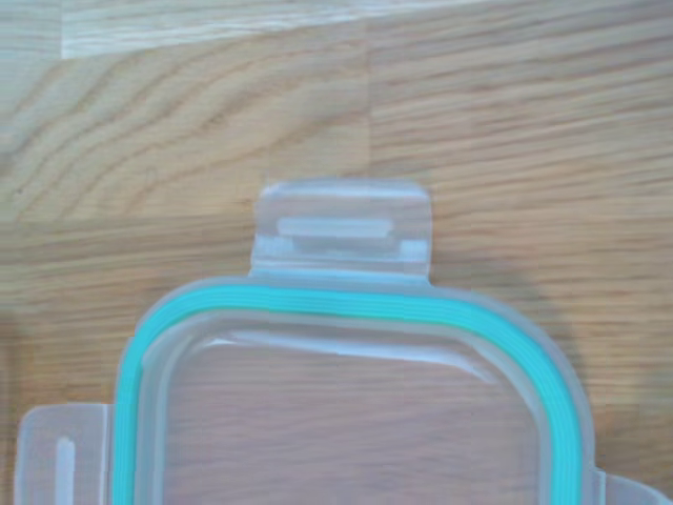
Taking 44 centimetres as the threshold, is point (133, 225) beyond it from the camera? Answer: nope
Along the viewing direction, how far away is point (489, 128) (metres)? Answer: 0.159
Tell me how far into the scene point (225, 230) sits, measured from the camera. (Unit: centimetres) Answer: 18.1
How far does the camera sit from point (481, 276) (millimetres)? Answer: 159
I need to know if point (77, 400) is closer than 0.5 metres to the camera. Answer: yep
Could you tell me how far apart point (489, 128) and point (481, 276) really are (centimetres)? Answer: 3.7
